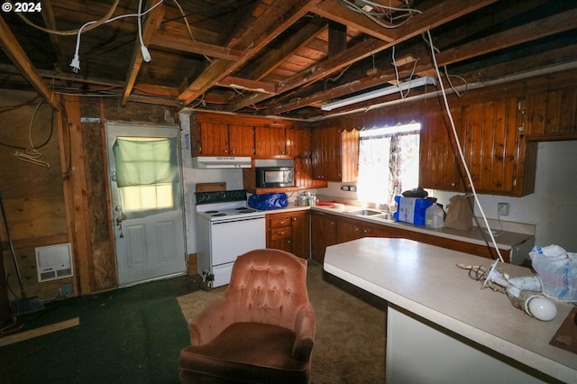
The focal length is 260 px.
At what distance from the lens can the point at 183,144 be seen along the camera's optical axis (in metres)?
3.95

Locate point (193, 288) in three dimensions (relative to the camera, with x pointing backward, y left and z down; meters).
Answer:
(-3.64, 1.31, 1.32)

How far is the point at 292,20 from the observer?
1385 millimetres

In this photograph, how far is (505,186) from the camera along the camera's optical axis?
2576 mm

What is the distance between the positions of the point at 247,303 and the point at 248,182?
8.45ft

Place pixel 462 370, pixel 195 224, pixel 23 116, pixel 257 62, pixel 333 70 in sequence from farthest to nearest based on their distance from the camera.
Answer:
pixel 195 224 → pixel 23 116 → pixel 257 62 → pixel 333 70 → pixel 462 370

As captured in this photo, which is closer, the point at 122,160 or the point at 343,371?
the point at 343,371

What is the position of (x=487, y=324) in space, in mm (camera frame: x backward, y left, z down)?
(-1093, -821, 545)

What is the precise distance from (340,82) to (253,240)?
2.42m

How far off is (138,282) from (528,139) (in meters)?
4.82

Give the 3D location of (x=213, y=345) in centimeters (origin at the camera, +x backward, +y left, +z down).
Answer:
(-171, 49, 99)

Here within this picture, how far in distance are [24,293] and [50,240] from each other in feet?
2.14

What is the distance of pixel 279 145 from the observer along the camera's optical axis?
14.8 ft

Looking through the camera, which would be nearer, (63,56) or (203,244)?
(63,56)

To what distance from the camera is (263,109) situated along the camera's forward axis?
399 cm

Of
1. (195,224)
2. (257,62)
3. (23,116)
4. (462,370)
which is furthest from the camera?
(195,224)

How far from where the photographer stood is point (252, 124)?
417 centimetres

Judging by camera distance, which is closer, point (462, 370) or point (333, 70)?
point (462, 370)

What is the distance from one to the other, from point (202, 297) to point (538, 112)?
4.02m

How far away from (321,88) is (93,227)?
3.38m

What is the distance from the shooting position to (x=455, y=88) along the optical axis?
8.71ft

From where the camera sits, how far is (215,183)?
14.0 ft

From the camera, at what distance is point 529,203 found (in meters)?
2.70
